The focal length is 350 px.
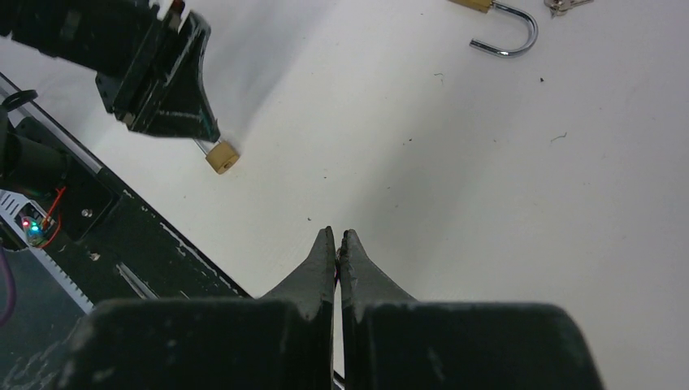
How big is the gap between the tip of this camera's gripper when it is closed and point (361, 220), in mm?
208

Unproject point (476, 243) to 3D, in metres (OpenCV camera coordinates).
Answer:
(0.126, 0.044, 0.331)

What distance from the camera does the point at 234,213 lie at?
0.39 metres

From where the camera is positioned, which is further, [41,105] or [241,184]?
[41,105]

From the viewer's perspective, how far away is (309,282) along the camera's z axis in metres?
0.09

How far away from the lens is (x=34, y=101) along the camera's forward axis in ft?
1.58

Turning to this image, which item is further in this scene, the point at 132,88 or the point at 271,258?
the point at 271,258

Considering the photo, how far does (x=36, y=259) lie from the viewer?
0.41 meters

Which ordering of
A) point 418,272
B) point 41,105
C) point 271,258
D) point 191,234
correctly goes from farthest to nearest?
1. point 41,105
2. point 191,234
3. point 271,258
4. point 418,272

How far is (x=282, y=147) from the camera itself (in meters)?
0.39

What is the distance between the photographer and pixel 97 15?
0.23 meters

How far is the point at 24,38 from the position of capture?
0.21 metres

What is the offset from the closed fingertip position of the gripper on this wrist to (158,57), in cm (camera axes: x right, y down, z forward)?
(-13.2, -11.7, 10.2)

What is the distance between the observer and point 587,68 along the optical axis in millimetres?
352

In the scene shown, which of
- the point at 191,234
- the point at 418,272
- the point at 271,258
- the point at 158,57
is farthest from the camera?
the point at 191,234

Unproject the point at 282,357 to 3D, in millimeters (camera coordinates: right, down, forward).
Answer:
(-6, 16, 35)

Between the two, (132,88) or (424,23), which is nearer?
(132,88)

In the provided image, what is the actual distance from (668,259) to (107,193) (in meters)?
0.57

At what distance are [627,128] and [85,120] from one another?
623mm

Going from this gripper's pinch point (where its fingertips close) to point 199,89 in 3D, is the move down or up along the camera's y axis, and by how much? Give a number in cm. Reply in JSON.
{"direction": "up", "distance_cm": 10.4}

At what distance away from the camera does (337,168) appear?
0.38m

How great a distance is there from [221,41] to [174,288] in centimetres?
30.8

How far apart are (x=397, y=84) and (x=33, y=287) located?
47.9 cm

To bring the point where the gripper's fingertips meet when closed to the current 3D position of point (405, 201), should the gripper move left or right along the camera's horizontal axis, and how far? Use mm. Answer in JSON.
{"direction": "right", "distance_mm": 65}

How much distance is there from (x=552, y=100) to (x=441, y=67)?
117 mm

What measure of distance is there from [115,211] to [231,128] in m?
0.17

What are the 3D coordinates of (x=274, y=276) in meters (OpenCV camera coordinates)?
(-0.070, 0.082, 0.359)
